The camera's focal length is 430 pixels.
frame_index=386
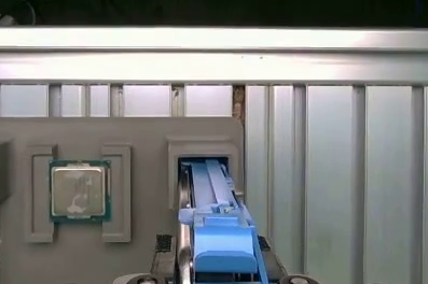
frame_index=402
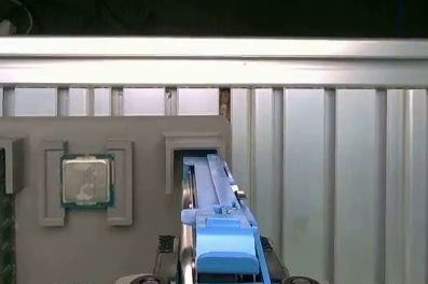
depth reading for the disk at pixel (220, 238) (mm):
127
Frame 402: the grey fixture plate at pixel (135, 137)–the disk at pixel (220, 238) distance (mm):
187
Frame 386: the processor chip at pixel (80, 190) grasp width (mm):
36
